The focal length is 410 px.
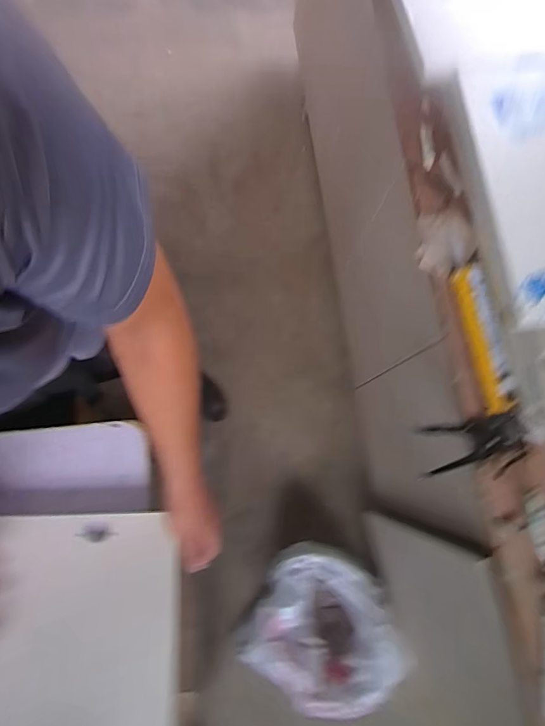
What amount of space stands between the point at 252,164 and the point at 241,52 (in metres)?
0.549

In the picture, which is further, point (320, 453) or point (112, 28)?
point (112, 28)

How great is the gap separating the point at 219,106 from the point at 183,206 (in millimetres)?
554

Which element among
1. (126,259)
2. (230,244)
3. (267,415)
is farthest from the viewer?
(230,244)

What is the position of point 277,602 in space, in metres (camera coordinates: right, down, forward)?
(0.018, 0.924, 1.593)

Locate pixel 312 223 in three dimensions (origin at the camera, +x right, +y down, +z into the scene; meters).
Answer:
(0.184, -0.651, 1.925)

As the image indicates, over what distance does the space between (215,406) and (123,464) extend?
95.2 cm

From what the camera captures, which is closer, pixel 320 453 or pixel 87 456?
pixel 87 456

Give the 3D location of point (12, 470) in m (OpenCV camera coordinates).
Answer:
(-0.423, 0.175, 0.674)

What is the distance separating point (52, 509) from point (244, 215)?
1598 mm

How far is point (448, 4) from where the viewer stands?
737mm

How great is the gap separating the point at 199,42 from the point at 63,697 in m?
2.512

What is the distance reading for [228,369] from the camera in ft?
5.680

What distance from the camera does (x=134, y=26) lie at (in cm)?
199.6

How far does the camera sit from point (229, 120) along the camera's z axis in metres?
2.030

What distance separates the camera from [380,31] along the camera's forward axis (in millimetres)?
1826

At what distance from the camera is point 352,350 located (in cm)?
176.8

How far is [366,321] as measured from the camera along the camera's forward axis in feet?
5.937

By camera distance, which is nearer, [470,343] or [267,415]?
[470,343]

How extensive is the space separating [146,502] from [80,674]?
396 mm

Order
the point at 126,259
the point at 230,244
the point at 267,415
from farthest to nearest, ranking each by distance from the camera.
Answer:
the point at 230,244
the point at 267,415
the point at 126,259

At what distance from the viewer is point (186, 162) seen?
200.6cm

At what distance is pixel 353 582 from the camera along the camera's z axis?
1.585 m
